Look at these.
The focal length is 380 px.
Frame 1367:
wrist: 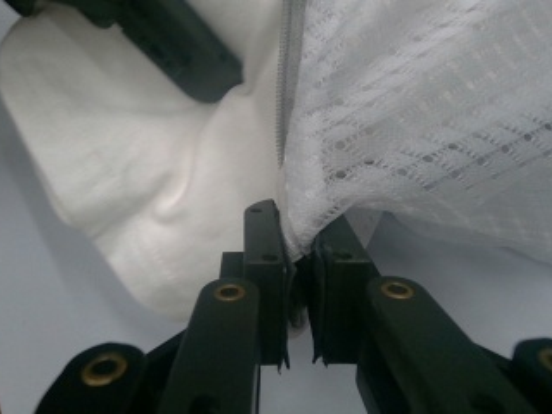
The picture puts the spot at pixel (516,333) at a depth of 157 mm.
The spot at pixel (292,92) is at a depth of 80 mm.
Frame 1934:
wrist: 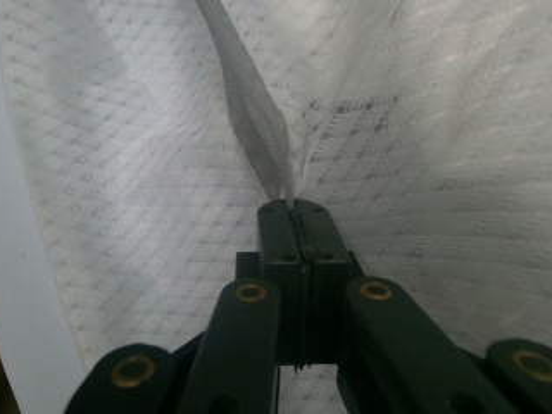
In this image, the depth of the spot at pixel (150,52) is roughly 140 mm.
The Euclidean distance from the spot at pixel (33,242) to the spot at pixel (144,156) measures 50 mm.
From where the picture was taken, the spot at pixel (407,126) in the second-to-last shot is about 85 mm away.
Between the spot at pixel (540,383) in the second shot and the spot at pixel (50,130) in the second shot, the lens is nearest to the spot at pixel (540,383) in the second shot.
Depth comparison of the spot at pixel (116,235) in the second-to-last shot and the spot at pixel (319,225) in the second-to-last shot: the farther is the spot at pixel (116,235) in the second-to-last shot.
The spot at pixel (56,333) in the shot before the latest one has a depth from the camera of 163 mm.
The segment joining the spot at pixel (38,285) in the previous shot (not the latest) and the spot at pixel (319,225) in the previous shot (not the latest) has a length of 153 mm.
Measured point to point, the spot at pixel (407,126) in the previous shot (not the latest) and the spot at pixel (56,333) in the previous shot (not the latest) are 169 mm apart.
